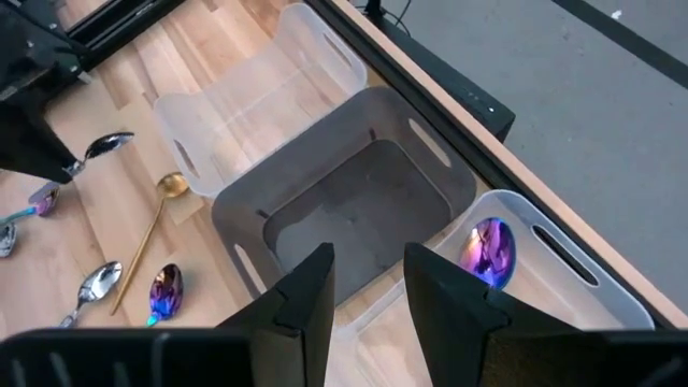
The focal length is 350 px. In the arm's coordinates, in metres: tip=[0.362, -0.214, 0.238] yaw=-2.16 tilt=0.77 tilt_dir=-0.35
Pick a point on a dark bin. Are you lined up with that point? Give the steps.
Dark bin: at (355, 204)
Spot straight below the gripper: (410, 308)
Gap right in the picture ~ -0.049 m
Gap up in the picture ~ 0.103 m
Picture right, in the arm's axes = (cos(yaw), sin(yaw)) = (cos(-2.16), sin(-2.16)) = (-0.556, -0.831)
Picture up, in the arm's axes = (-sin(yaw), cos(yaw)) = (0.831, -0.556)
Move = gap right * picture right + gap up * picture up = -0.049 * (-0.556, -0.831) + 0.103 * (0.831, -0.556) = (0.113, -0.017) m
Target = tip + move = (0.362, -0.214) + (0.113, -0.017) = (0.475, -0.231) m
Distance to move = sqrt(0.113**2 + (-0.017)**2) = 0.114 m
Lined up (within 0.02 m)? 0.114 >= 0.02, so no
